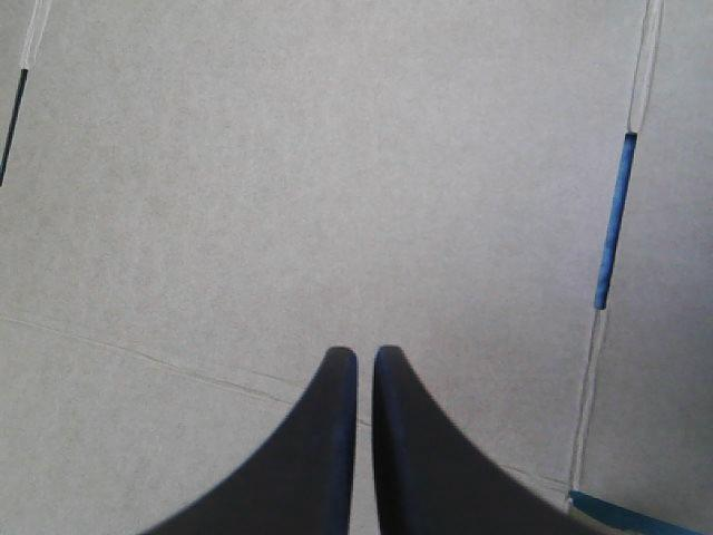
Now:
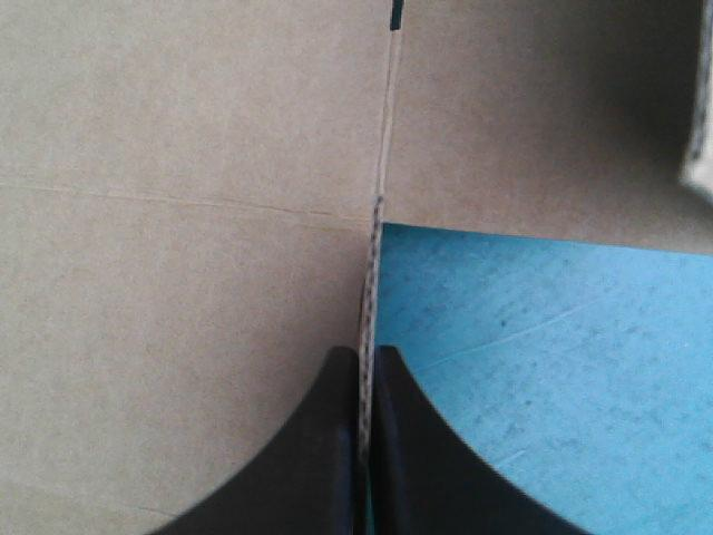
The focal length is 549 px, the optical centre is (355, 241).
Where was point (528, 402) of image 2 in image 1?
out of view
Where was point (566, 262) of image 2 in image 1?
out of view
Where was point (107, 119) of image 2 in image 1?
[324, 251]
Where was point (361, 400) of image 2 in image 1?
on the gripper
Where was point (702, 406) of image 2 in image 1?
out of view
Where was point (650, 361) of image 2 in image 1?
out of view
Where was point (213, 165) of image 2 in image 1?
[443, 278]
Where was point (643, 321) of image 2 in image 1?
out of view
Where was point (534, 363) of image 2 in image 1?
out of view
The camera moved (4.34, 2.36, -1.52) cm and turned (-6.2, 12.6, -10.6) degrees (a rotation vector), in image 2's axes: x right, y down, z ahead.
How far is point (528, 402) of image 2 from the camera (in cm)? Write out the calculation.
Match in image 1: out of view, so can't triangulate
Estimated depth ≈ 21.4 cm
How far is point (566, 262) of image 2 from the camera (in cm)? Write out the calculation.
Match in image 1: out of view, so can't triangulate
Estimated depth ≈ 21.4 cm
